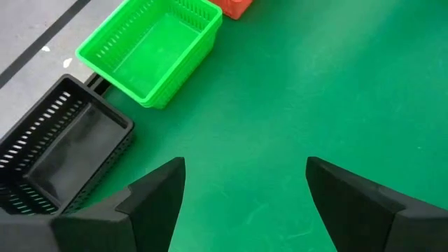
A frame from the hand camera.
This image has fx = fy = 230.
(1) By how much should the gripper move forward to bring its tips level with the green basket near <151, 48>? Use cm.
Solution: 25.7cm.
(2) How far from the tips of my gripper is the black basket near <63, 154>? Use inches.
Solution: 11.8in.
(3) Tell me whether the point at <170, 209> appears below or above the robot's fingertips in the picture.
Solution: Below.
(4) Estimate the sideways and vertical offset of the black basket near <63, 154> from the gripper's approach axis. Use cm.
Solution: Left by 23.0cm / down by 8.1cm.
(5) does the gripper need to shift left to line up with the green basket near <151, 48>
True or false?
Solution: True.
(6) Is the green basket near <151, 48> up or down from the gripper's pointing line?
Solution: Up.
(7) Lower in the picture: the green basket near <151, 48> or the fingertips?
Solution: The fingertips.
